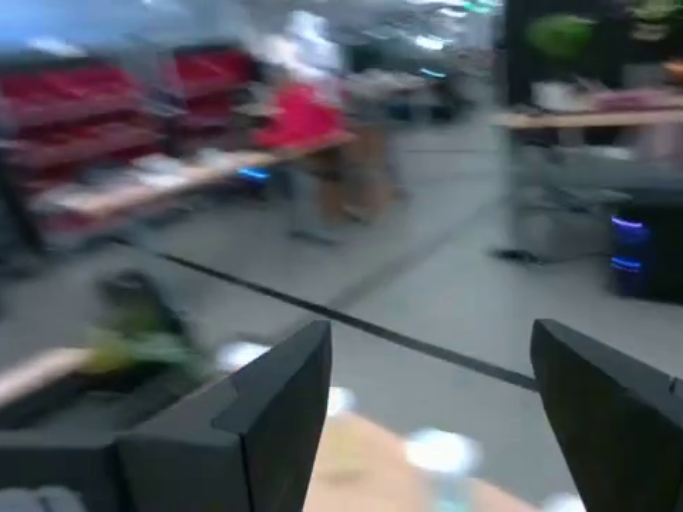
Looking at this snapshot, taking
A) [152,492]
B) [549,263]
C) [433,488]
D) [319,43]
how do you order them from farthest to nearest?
[319,43] → [549,263] → [433,488] → [152,492]

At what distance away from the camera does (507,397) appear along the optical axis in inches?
67.00

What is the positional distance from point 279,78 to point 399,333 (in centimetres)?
214.2

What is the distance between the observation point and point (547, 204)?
269.5 centimetres

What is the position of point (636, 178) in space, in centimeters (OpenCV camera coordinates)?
(139.5, -36.7, 204.0)

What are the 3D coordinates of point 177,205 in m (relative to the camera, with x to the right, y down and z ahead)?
(-1.737, -0.539, 5.095)

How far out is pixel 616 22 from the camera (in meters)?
1.974

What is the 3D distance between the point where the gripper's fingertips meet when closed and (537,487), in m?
1.518

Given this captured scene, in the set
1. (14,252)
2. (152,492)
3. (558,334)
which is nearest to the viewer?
(152,492)

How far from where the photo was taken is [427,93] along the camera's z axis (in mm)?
5426

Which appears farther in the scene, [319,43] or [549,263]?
[319,43]

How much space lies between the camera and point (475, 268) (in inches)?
106.24

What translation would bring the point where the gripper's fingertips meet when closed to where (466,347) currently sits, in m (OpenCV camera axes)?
(0.542, 0.394, 1.919)

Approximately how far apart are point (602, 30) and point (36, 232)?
4370 mm

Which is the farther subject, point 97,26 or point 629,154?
point 97,26

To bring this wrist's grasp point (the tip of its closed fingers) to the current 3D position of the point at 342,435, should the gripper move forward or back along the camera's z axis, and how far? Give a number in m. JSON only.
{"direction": "forward", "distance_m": 0.229}

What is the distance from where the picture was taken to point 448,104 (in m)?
5.528

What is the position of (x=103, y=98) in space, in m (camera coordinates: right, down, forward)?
(-2.047, -1.360, 4.174)

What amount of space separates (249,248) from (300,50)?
151.8 centimetres

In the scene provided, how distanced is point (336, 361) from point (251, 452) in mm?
2130

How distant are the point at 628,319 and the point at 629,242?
0.358 meters

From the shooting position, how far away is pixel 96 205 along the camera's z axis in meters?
2.481

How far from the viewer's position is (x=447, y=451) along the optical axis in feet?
0.745

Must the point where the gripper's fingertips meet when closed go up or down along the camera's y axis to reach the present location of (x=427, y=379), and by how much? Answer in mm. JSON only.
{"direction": "down", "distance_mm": 495}

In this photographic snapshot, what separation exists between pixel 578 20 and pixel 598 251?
48.98 inches

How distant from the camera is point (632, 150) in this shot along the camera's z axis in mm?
2159

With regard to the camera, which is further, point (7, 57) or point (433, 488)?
point (7, 57)
